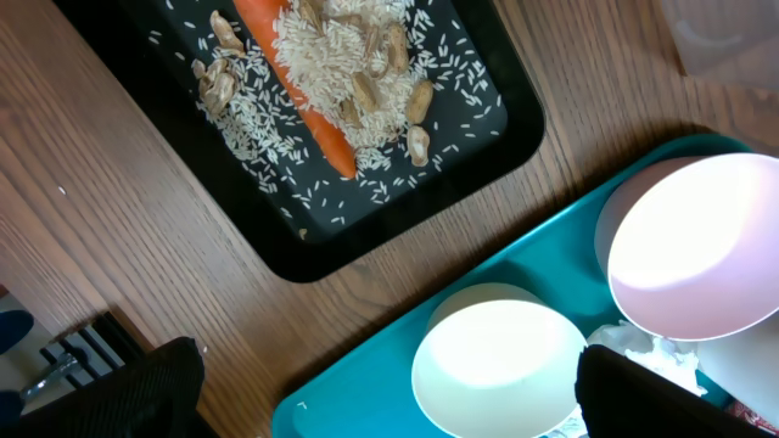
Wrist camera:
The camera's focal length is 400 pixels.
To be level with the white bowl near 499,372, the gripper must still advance fifteen centimetres.
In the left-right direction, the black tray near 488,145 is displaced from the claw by six centimetres to the right.
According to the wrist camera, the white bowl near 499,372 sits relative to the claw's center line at seventeen centimetres down.
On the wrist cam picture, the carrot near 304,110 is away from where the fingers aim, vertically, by three centimetres up.
